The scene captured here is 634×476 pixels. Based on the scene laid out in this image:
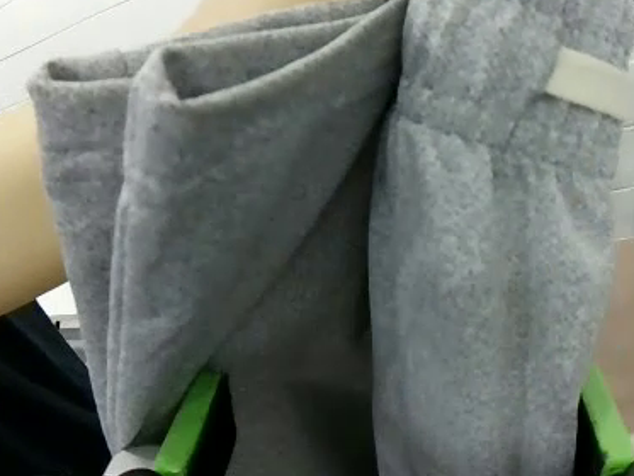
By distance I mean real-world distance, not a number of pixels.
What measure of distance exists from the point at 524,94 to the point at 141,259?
7.5cm

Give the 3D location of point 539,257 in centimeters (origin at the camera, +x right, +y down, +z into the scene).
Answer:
(4.2, 0.4, 11.2)

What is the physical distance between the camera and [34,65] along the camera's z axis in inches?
76.80

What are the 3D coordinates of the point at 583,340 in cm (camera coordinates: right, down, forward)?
(5.1, 2.0, 11.0)

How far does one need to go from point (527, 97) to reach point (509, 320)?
4.2 cm

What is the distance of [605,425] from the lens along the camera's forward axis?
109mm

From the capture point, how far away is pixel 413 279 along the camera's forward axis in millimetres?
119

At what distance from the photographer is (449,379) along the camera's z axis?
11.9 centimetres

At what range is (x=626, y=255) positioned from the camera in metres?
0.746

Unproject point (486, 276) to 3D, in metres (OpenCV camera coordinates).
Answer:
(0.032, 0.007, 0.112)

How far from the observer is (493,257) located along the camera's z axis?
113 millimetres

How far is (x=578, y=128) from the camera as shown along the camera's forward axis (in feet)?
0.359

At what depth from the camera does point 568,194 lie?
0.111 m

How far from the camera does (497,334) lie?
11.5 cm
